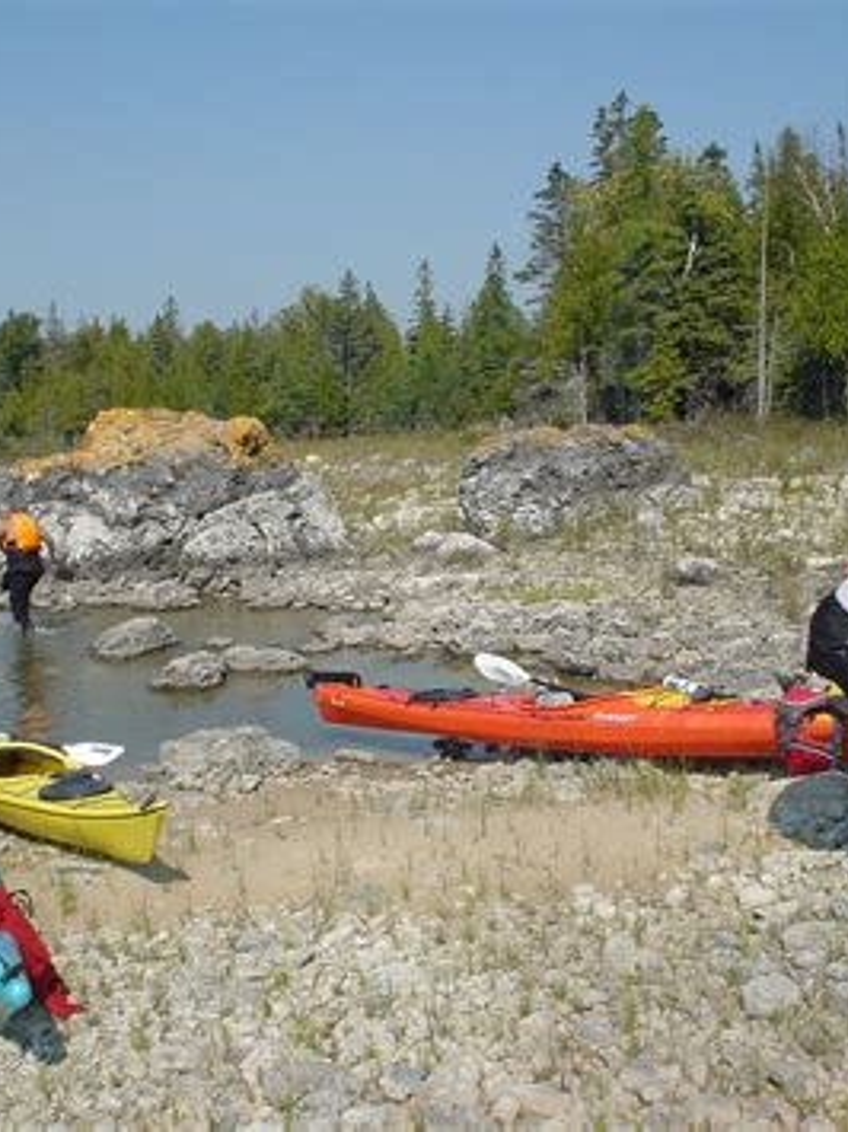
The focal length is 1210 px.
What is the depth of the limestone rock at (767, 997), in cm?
567.6
